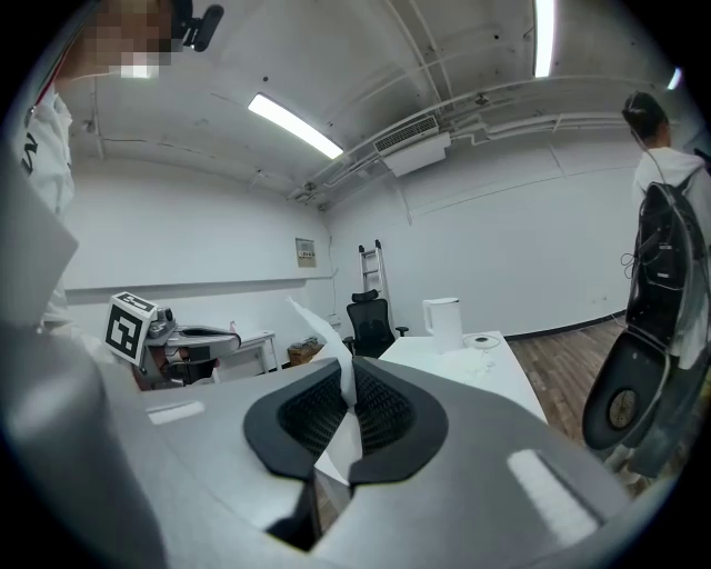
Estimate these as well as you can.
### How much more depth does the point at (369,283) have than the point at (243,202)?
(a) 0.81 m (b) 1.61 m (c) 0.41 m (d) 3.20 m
a

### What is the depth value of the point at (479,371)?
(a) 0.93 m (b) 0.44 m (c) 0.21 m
b

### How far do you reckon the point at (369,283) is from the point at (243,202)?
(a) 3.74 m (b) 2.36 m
b

